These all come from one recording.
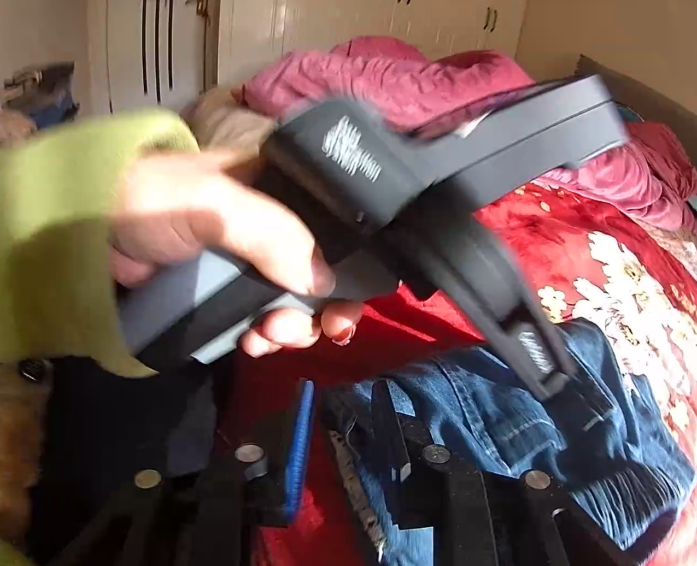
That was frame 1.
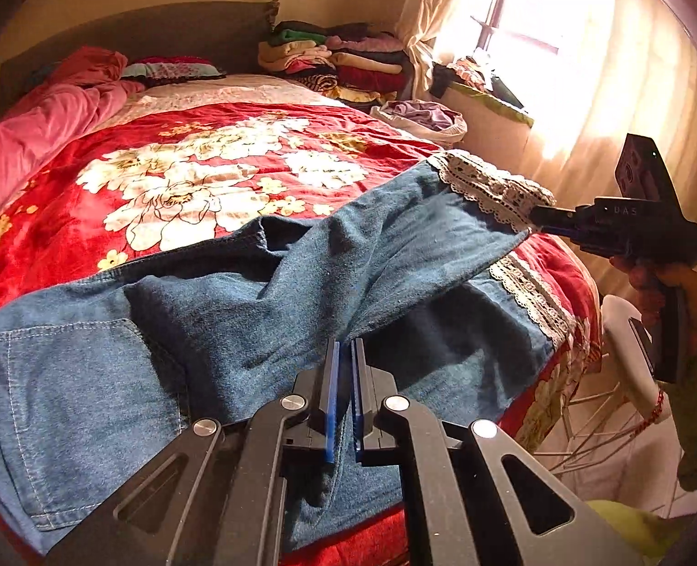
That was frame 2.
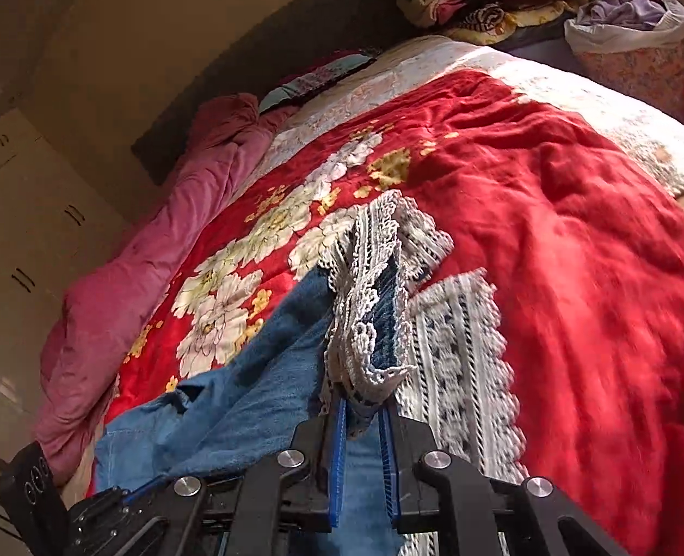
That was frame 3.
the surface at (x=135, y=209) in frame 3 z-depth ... 255.3 centimetres.
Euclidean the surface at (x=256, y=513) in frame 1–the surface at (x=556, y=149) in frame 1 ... 12.7 centimetres.
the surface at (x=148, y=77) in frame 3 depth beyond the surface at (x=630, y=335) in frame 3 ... 166.5 centimetres.
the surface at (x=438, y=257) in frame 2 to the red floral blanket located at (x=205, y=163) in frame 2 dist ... 27.8 centimetres.
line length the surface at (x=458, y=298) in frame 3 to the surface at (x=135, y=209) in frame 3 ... 311.8 centimetres.
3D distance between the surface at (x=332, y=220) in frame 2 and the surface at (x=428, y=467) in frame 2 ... 16.2 centimetres.
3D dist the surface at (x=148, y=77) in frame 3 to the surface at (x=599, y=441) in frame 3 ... 275.3 centimetres.
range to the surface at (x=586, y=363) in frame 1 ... 15.7 centimetres.
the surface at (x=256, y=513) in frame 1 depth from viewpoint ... 6.1 centimetres.
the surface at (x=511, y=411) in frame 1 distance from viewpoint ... 13.0 centimetres.
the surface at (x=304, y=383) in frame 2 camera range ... 9.0 centimetres.
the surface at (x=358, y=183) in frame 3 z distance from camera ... 40.3 centimetres.
